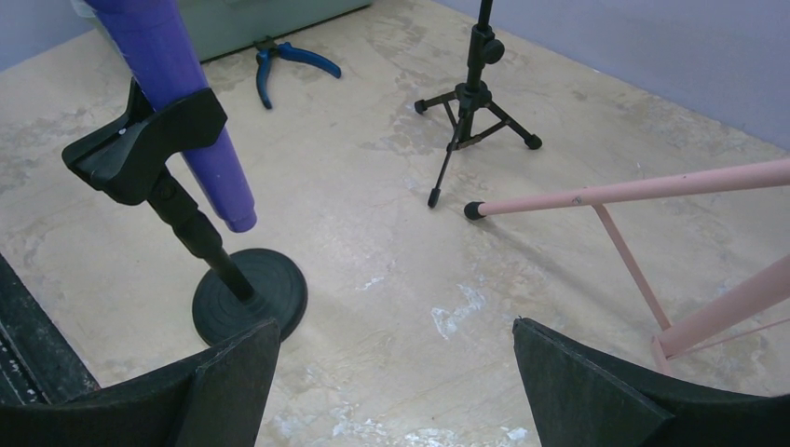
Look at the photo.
How far is the fingertip position from the black stand @ column 486, row 48?
Options: 46 cm | 103 cm | 31 cm | 69 cm
Answer: 31 cm
Sideways distance, fingertips to the pink rack leg @ column 761, row 292?
Options: 21 cm to the left | 21 cm to the right
Answer: 21 cm to the right
what depth is the pink rack leg @ column 761, row 292 at
Options: 44 cm | 157 cm | 83 cm | 23 cm
Answer: 23 cm
